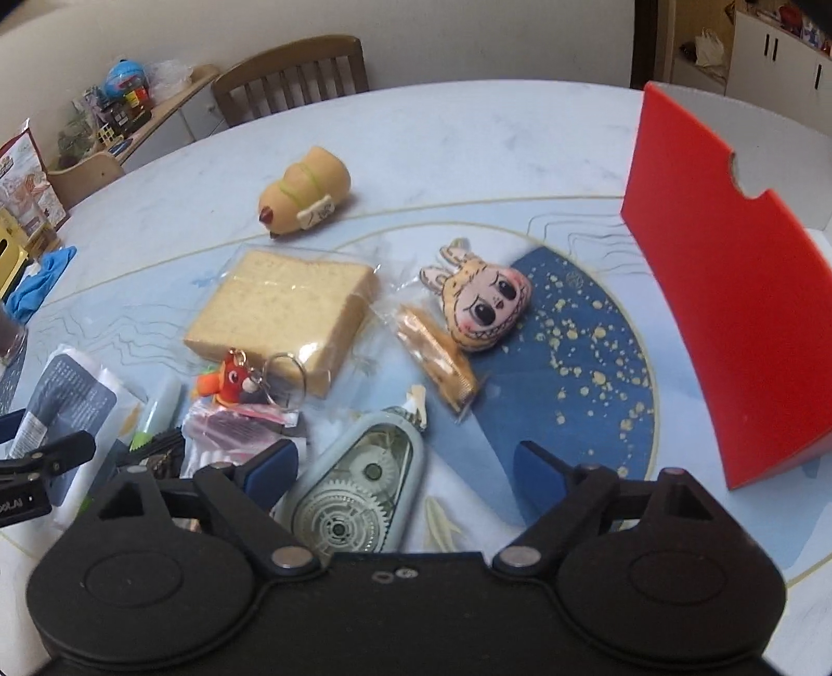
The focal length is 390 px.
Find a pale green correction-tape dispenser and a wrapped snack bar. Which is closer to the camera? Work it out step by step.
Pale green correction-tape dispenser: pixel (359, 489), depth ≈ 15.4 cm
Wrapped snack bar: pixel (437, 359), depth ≈ 18.5 cm
Compare the depths: 15.4 < 18.5
Answer: pale green correction-tape dispenser
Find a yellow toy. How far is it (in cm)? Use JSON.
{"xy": [304, 195], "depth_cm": 26.0}
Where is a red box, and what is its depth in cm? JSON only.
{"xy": [728, 312], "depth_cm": 14.0}
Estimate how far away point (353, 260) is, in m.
0.261
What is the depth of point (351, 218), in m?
0.289
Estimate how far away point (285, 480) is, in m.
0.123
